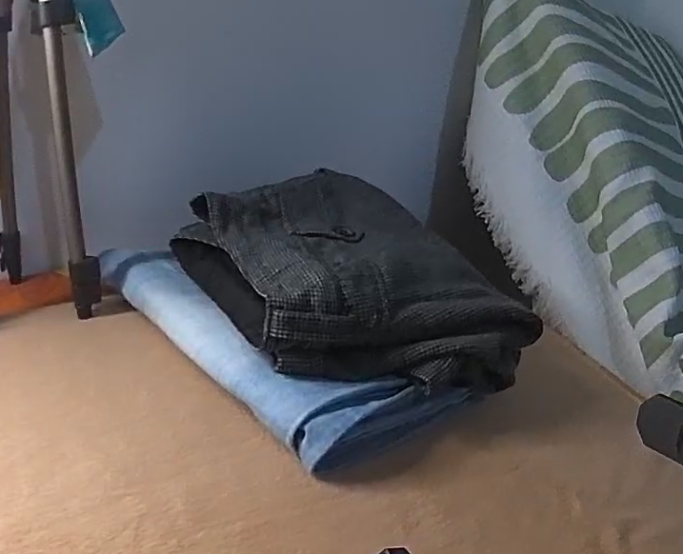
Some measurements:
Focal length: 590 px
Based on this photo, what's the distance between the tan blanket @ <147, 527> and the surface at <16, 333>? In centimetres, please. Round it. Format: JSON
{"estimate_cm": 22}
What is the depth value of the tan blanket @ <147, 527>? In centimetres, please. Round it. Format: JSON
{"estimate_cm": 27}
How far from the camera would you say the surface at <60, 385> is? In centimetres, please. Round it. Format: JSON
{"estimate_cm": 36}
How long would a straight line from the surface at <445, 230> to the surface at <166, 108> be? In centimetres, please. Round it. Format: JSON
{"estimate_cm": 40}
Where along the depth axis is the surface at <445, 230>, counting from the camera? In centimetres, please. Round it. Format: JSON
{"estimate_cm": 79}
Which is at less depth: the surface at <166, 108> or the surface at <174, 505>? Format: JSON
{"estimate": "surface at <174, 505>"}
